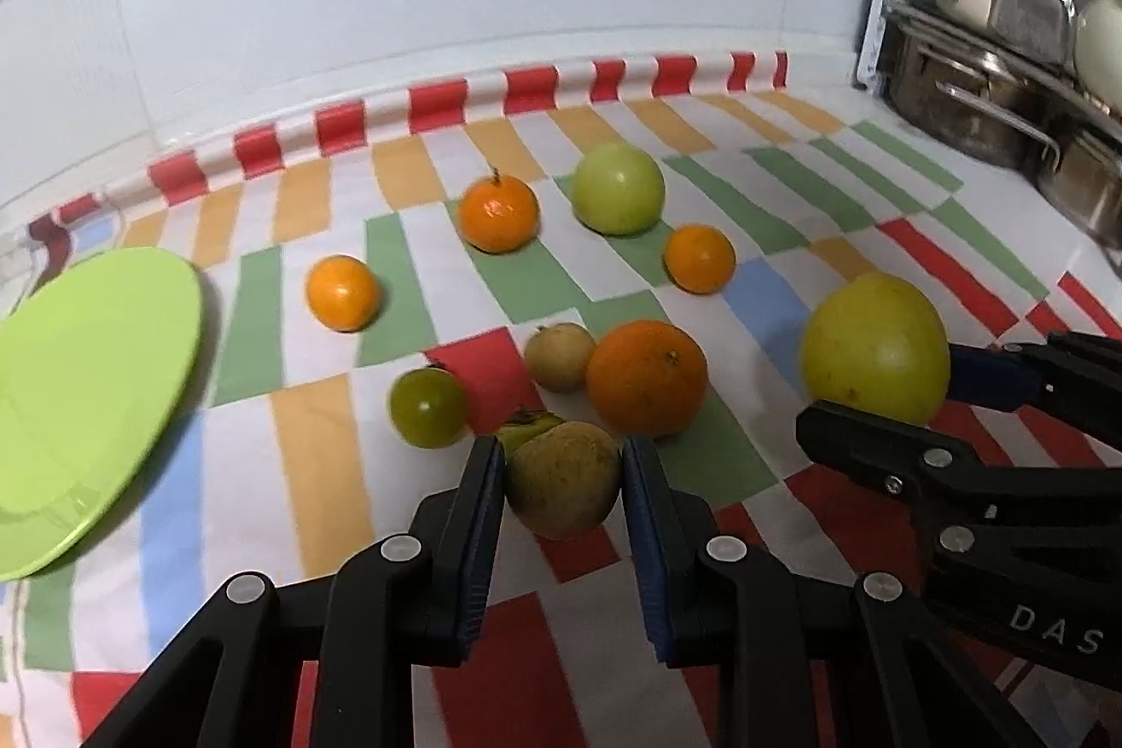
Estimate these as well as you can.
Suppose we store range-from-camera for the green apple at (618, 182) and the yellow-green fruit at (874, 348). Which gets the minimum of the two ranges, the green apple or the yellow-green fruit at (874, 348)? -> the yellow-green fruit
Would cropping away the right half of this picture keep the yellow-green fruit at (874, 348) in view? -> no
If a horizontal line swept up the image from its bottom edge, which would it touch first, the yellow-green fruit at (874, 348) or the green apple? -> the yellow-green fruit
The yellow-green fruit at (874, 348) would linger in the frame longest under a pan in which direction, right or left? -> right
